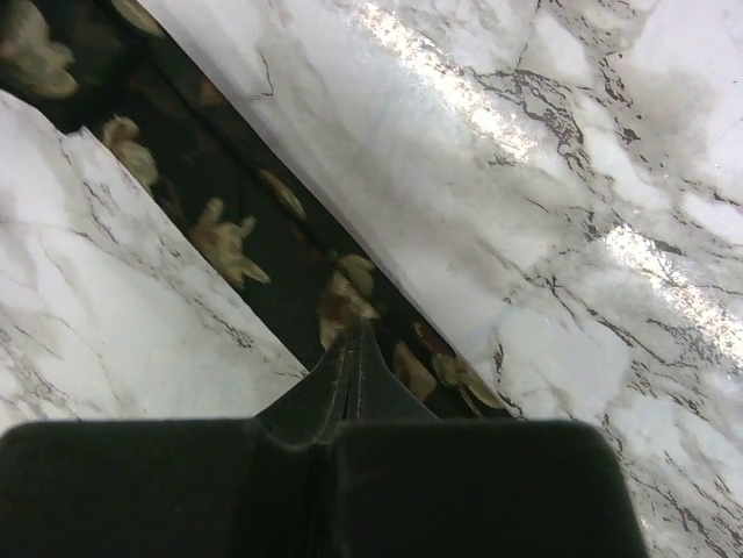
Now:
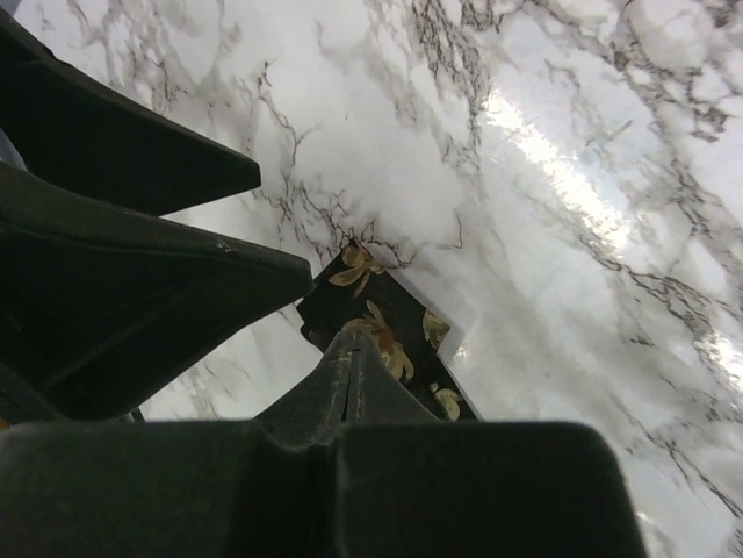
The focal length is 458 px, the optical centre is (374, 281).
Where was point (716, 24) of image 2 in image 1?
out of view
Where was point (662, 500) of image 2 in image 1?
[551, 349]
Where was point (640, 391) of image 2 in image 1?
[508, 224]
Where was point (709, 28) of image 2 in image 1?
out of view
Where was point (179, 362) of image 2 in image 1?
out of view
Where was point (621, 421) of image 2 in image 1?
[493, 267]
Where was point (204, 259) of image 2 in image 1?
moved
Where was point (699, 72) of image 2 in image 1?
out of view
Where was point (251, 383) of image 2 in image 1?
[73, 332]
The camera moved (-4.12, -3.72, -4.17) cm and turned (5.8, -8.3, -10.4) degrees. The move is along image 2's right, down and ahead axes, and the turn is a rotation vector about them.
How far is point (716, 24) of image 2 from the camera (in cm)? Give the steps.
Match in image 1: out of view, so can't triangulate
Depth by eye ≈ 16.6 cm
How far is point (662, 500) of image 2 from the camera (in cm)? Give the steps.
Match in image 1: (551, 349)
Lens distortion: small
With the camera's turn undone = (551, 349) rotated by (-5.8, 8.3, 10.4) degrees = (616, 444)
Disparity in y = 444 − 500 = -56 px
Pixels from centre = 444 − 281 = 163 px
Depth = (focal length × move down − pixels from centre × move ahead) / disparity = (458 × (-3.72) − 163 × (-4.17)) / (-56) = (-1703.76 − (-679.71)) / (-56) = -1024.05 / (-56) = 18.3 cm
